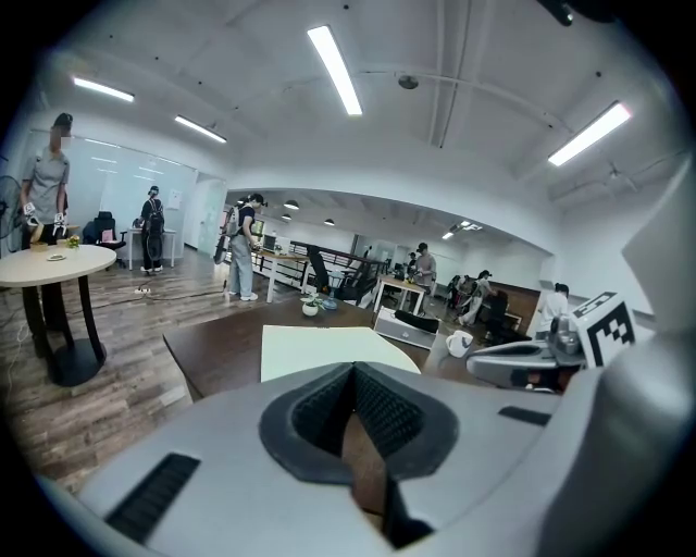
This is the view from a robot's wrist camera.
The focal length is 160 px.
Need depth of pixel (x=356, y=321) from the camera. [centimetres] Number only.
71.2

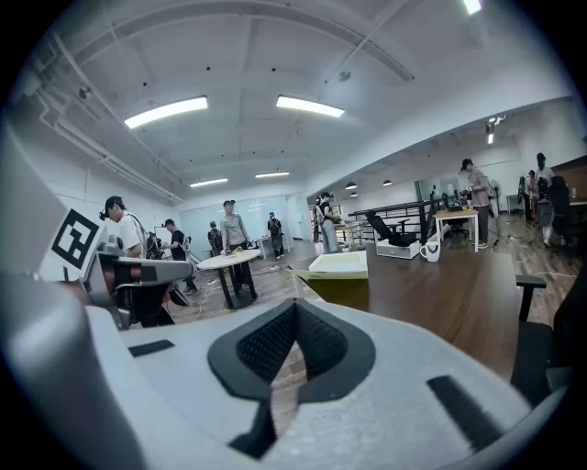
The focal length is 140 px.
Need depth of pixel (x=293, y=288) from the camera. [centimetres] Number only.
223.8

